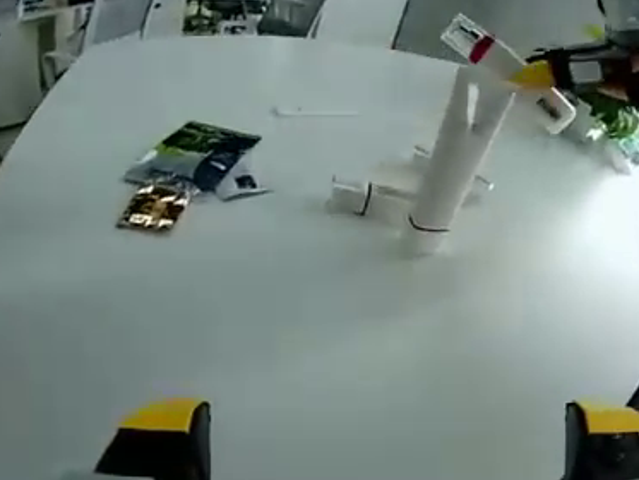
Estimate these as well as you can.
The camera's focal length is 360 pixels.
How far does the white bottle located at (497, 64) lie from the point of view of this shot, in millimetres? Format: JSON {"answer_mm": 304}
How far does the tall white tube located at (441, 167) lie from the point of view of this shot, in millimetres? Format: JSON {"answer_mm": 291}
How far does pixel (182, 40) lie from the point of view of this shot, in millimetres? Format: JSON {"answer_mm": 851}
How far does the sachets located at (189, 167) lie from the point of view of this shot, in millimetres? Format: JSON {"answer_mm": 396}
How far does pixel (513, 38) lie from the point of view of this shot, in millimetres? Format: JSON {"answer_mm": 2319}
